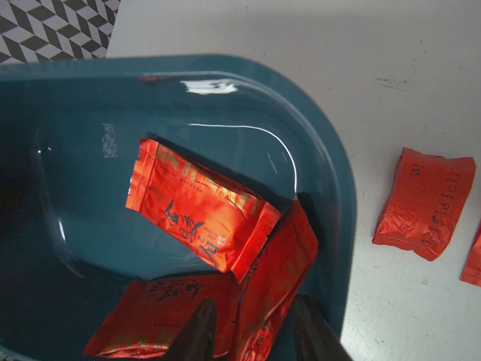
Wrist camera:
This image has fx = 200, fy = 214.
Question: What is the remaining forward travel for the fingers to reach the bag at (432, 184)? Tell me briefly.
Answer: The bag at (432, 184): 10.8 cm.

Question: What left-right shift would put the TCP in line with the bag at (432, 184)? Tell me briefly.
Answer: Roughly 17.5 cm to the right for the bag at (432, 184).

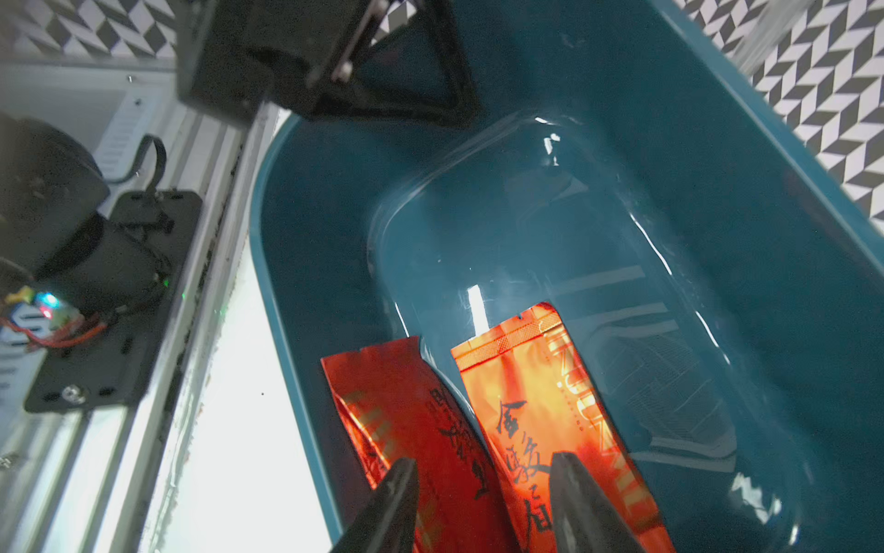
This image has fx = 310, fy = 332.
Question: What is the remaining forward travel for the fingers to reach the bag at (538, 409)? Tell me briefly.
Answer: The bag at (538, 409): 3.8 cm.

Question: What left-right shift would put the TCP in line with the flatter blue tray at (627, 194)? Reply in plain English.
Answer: Roughly 9.2 cm to the right for the flatter blue tray.

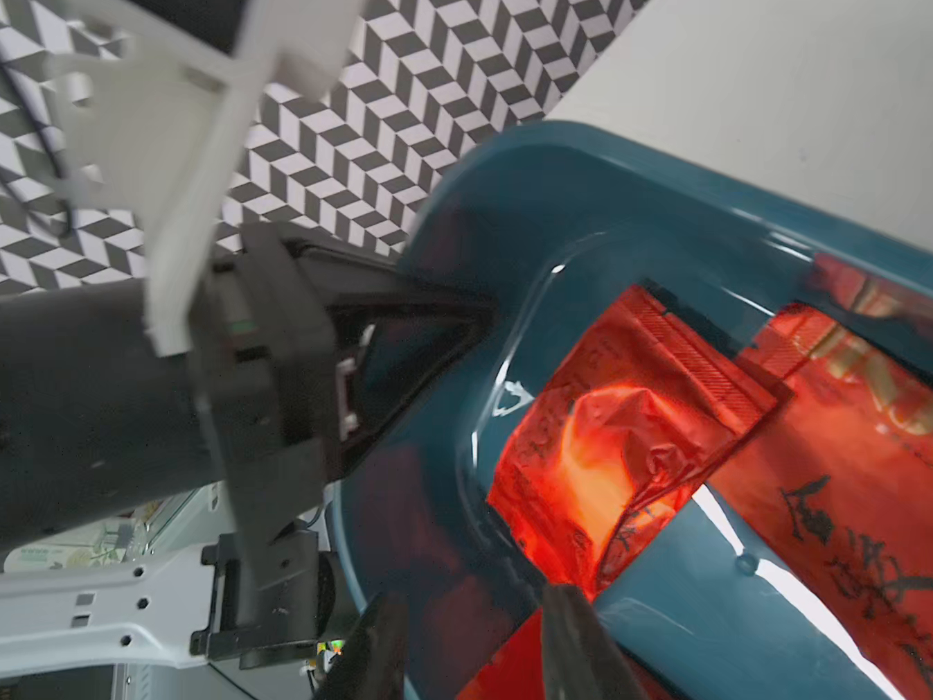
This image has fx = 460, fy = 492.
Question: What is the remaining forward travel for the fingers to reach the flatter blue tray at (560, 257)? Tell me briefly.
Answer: The flatter blue tray: 11.0 cm.

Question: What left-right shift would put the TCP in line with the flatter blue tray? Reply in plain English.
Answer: Roughly 4.3 cm to the right for the flatter blue tray.

